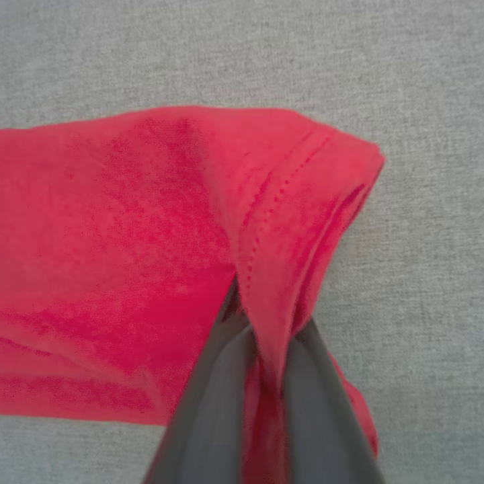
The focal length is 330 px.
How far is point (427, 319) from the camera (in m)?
0.13
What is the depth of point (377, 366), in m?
0.13
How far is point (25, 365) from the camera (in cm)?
14.8
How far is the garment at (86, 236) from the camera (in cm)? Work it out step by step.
Actual span ≈ 13.7 cm
Edge pixels: (54, 416), (108, 118)
Span in pixels = √((108 − 54)² + (416 − 118)²) = 303 px
Distance from the camera = focal length × actual span / span in pixels = 330 × 13.7 / 303 = 14.9 cm
